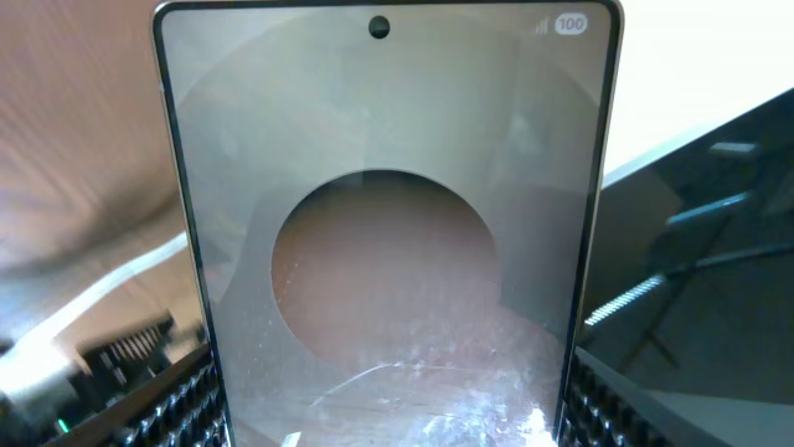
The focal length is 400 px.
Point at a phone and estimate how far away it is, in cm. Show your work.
Location: (387, 124)
Endpoints: (188, 224), (592, 222)
Size in pixels = sqrt((592 - 188)^2 + (224 - 222)^2) = 404 px
Physical size: about 7.6 cm
Distance from the camera = focal length * physical size / size in pixels = 400 * 7.6 / 404 = 7.5 cm
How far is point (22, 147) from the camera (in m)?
0.324
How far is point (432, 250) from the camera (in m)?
0.077
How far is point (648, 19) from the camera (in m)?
0.418
